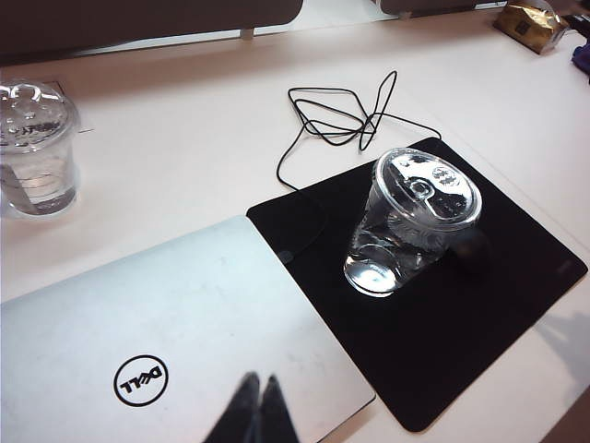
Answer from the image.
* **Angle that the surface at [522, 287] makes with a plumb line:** 89°
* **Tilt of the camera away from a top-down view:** 41°
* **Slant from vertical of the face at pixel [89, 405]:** 90°
